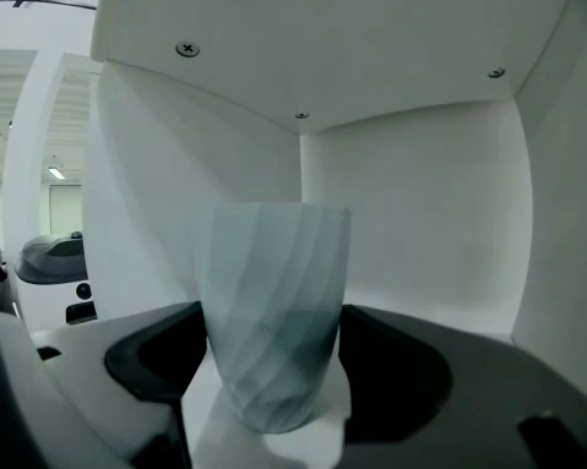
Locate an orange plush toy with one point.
The camera can't see the orange plush toy from here.

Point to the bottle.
The camera can't see the bottle from here.

